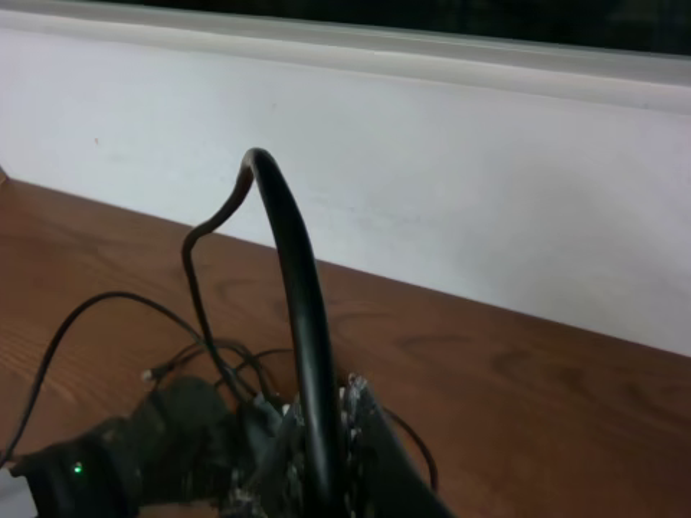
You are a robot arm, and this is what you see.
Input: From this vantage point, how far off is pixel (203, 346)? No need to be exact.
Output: Somewhere near 71cm.
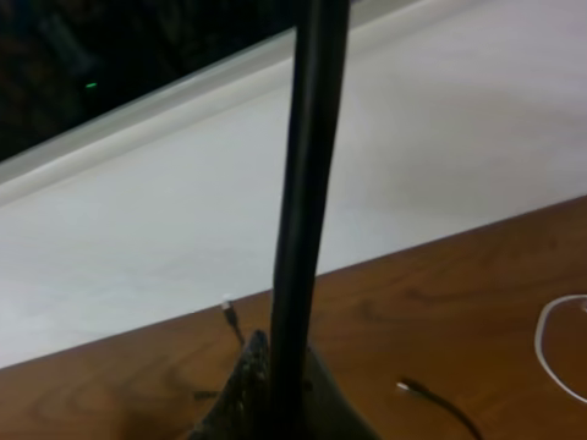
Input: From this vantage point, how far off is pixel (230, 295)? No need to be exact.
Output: Somewhere near 68cm.
